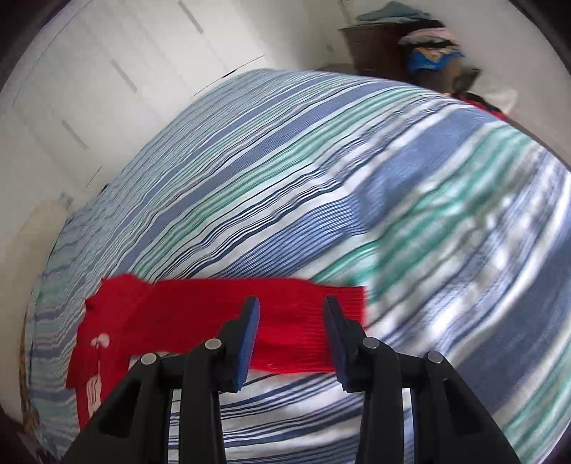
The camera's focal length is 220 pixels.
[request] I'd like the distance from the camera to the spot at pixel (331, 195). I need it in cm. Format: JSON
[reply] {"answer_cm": 24.8}
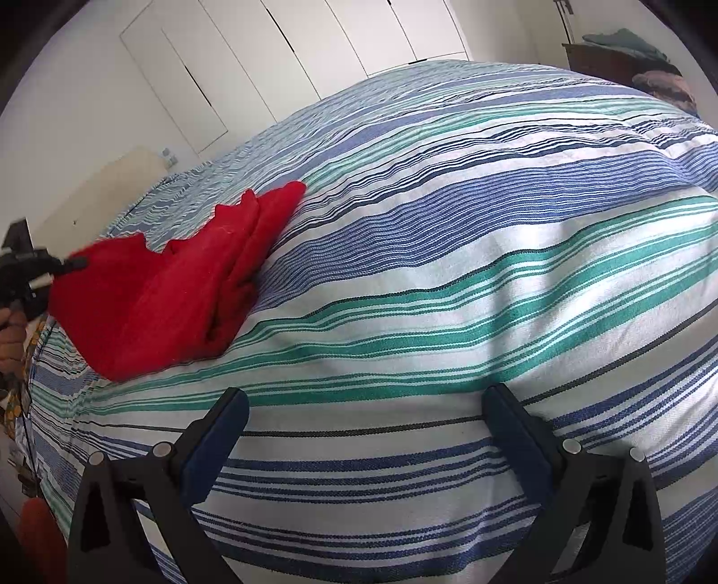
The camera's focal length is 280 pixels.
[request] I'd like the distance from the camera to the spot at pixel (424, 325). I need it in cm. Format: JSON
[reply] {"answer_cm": 10.3}
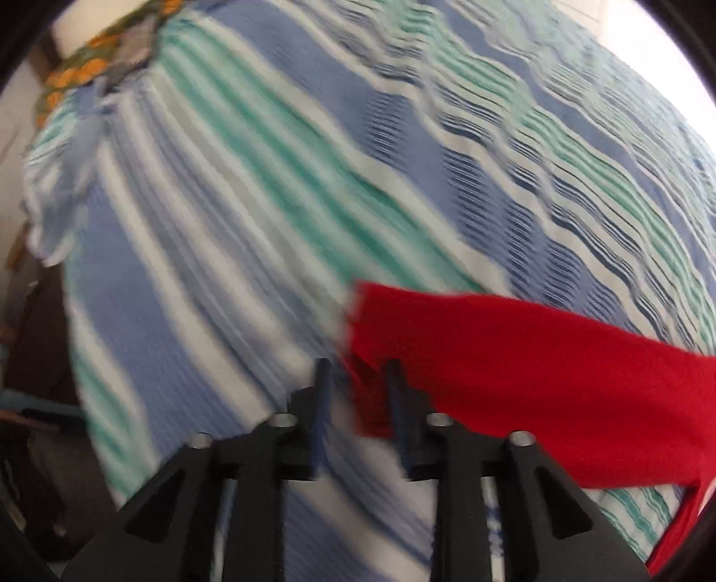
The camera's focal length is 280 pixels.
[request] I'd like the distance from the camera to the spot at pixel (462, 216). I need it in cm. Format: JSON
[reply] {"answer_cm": 11.8}
